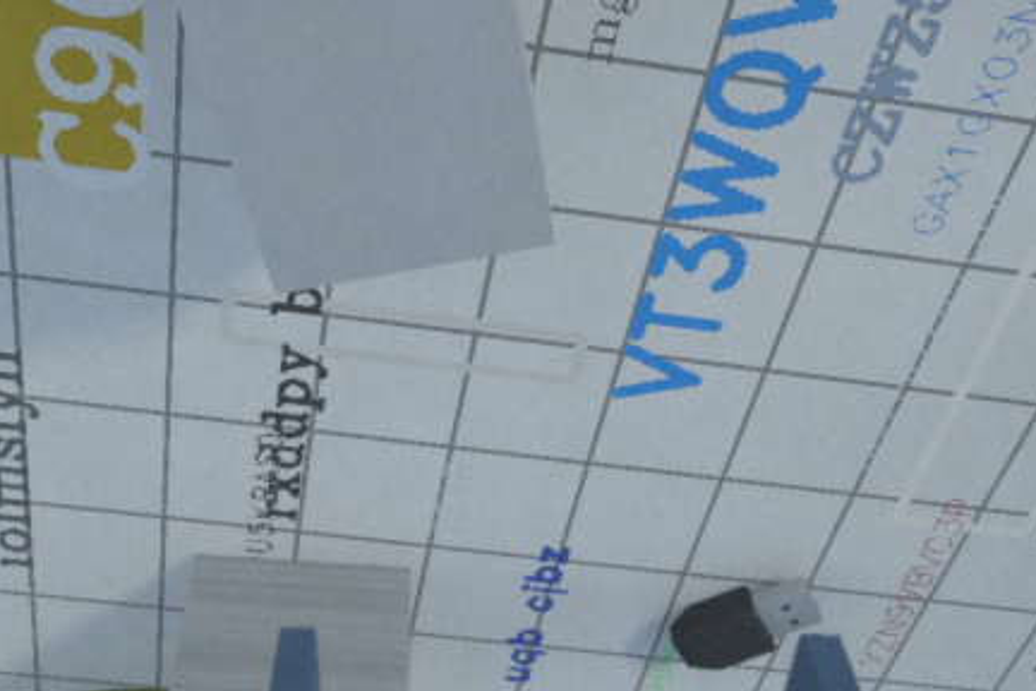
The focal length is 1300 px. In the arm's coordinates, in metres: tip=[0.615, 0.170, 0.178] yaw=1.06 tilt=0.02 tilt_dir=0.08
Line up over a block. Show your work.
Block: at (241, 668)
Going straight down, the gripper lands at: (502, 137)
Error right in the picture ≈ -0.045 m
Error up in the picture ≈ -0.128 m
Picture right, in the arm's axes = (cos(yaw), sin(yaw)) = (cos(1.06), sin(1.06)) = (0.489, 0.872)
Picture up, in the arm's axes = (-sin(yaw), cos(yaw)) = (-0.872, 0.489)
Move = error right × picture right + error up × picture up = -0.045 × (0.489, 0.872) + (-0.128) × (-0.872, 0.489) = (0.090, -0.102) m
New position = tip + move = (0.615, 0.170) + (0.090, -0.102) = (0.705, 0.068) m
Length of the move = √(0.090² + (-0.102)²) = 0.136 m
Already lined up (within 0.02 m)? 0.136 ≥ 0.02, so no
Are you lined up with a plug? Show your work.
Plug: at (742, 625)
Going straight down, the gripper lands at: (502, 137)
Error right in the picture ≈ 0.062 m
Error up in the picture ≈ -0.137 m
Picture right, in the arm's axes = (cos(yaw), sin(yaw)) = (cos(1.06), sin(1.06)) = (0.489, 0.872)
Picture up, in the arm's axes = (-sin(yaw), cos(yaw)) = (-0.872, 0.489)
Move = error right × picture right + error up × picture up = 0.062 × (0.489, 0.872) + (-0.137) × (-0.872, 0.489) = (0.150, -0.013) m
New position = tip + move = (0.615, 0.170) + (0.150, -0.013) = (0.765, 0.157) m
Length of the move = √(0.150² + (-0.013)²) = 0.151 m
Lined up (within 0.02 m)? 0.151 ≥ 0.02, so no
